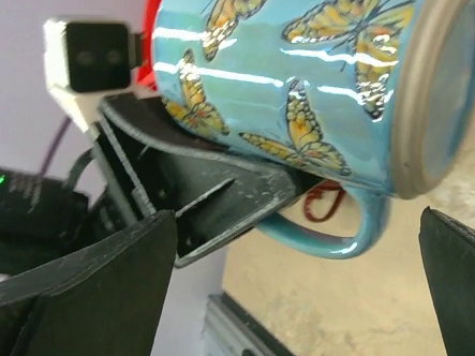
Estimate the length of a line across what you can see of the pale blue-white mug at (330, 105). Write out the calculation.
Actual size: about 12.5 cm
Edge pixels: (166, 102), (472, 109)
Apparent size = sqrt((472 - 166)^2 + (109 - 102)^2) = 306 px
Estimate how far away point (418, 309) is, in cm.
43.7
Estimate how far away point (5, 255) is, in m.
0.254
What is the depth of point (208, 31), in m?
0.148
